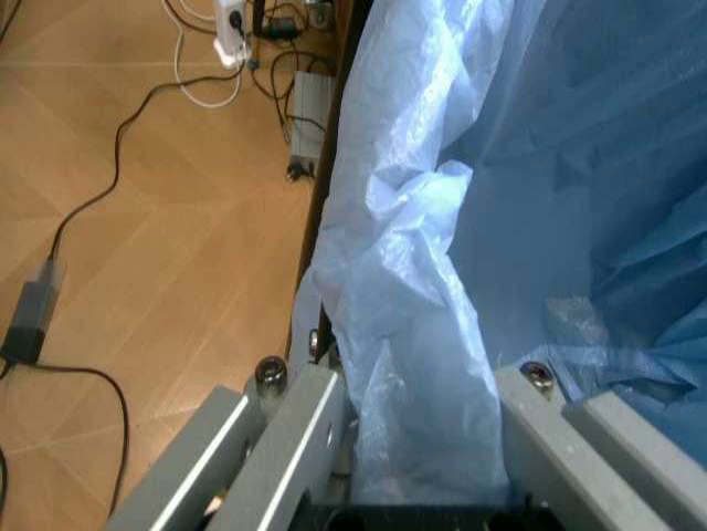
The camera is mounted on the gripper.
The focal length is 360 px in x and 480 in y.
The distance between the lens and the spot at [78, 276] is 802 millimeters.
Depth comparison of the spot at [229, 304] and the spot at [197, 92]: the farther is the spot at [197, 92].
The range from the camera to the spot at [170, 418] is 740 millimeters.
